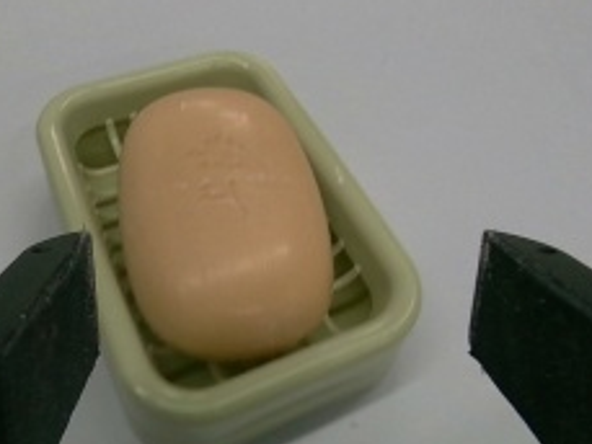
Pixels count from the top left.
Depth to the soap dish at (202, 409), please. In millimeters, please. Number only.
131
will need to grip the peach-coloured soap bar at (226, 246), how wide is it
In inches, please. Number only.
2.2
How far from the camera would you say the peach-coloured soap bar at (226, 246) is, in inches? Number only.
5.6
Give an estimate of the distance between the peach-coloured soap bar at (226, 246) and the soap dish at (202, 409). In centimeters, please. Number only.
4.0
